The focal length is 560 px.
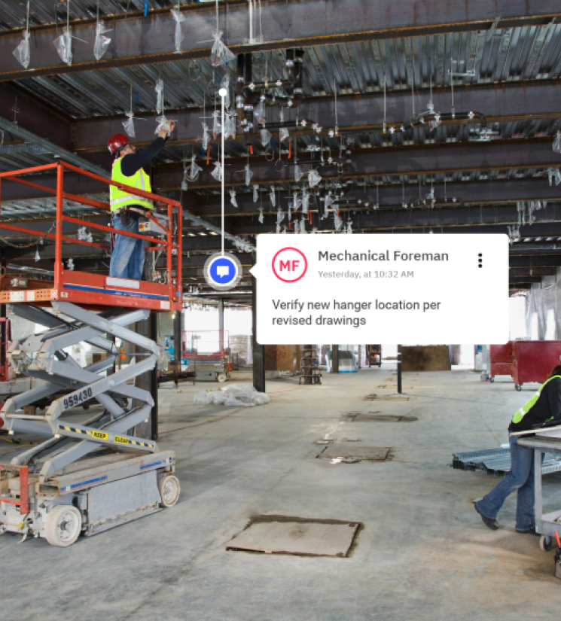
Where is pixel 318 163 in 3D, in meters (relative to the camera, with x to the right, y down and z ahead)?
(0.74, -2.90, 11.08)

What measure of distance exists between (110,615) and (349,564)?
6.66ft

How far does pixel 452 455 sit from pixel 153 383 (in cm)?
589

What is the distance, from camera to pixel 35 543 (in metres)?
5.67

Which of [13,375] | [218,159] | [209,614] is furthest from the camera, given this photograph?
[13,375]

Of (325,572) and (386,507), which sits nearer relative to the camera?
(325,572)

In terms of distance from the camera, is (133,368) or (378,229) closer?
(133,368)

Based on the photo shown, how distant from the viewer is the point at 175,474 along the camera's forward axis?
27.8 feet

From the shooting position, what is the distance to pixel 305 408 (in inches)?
649

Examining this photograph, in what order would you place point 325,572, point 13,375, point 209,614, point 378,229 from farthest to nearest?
point 378,229 → point 13,375 → point 325,572 → point 209,614

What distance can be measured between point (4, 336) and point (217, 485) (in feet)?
31.2

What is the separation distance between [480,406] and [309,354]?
9.74m

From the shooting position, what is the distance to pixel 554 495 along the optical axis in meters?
6.95

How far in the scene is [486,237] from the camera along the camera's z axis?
736 cm

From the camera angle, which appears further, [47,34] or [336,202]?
[336,202]

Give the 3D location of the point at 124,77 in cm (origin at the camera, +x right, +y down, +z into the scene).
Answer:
(-244, -365, 879)

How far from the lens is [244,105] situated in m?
8.12

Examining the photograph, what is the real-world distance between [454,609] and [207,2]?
690 cm

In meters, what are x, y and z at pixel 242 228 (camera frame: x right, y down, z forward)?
(-1.23, -2.62, 17.91)

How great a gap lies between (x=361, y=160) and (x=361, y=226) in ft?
17.0

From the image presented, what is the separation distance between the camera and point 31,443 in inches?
450

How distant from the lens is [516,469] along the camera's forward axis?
5445 mm

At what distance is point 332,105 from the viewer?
9.55 m
